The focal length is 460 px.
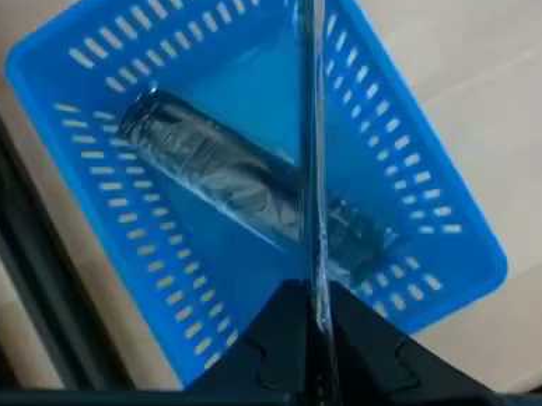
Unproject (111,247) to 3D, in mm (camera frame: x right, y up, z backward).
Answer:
(-55, -15, -155)

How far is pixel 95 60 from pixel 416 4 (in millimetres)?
138

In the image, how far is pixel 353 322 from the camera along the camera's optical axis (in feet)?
0.262

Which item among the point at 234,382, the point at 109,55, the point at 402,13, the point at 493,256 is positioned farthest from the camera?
the point at 402,13

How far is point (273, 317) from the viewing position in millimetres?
82

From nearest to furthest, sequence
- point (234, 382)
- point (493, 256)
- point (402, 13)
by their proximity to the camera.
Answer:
point (234, 382) → point (493, 256) → point (402, 13)

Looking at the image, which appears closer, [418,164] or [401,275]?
[418,164]

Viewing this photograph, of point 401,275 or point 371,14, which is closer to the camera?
point 401,275

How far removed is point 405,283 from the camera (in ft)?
0.561

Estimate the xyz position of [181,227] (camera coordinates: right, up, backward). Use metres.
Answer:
(-0.041, -0.011, -0.205)

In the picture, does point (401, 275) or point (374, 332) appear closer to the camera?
point (374, 332)

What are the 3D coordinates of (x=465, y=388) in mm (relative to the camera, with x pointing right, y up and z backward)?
(25, -24, -58)

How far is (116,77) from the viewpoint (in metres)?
0.188

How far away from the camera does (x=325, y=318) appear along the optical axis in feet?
0.281

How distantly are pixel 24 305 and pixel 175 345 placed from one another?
0.292 feet

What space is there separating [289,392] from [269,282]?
0.149 m

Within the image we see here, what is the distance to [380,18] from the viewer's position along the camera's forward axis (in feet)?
0.670

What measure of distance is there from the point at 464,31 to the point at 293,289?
0.524 feet

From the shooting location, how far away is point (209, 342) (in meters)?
0.174

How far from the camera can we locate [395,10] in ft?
0.668

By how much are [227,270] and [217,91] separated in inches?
3.23

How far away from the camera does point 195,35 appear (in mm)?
193

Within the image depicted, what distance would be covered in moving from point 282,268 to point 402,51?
0.110 m
